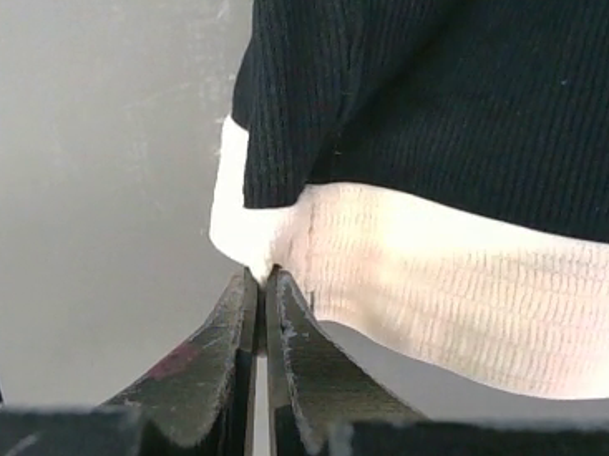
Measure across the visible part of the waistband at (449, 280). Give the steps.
True span ≈ 3.5 cm
Endpoints: (428, 362), (467, 213)
Apparent span = √((467 − 428)² + (362 − 213)²) = 154 px
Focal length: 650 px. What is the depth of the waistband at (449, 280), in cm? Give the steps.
Depth = focal length × true span ÷ apparent span = 650 × 3.5 ÷ 154 = 14.8 cm
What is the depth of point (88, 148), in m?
0.196
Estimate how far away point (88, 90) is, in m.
0.190
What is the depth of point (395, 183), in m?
0.147
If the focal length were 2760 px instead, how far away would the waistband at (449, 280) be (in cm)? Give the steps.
Depth = focal length × true span ÷ apparent span = 2760 × 3.5 ÷ 154 = 62.7 cm
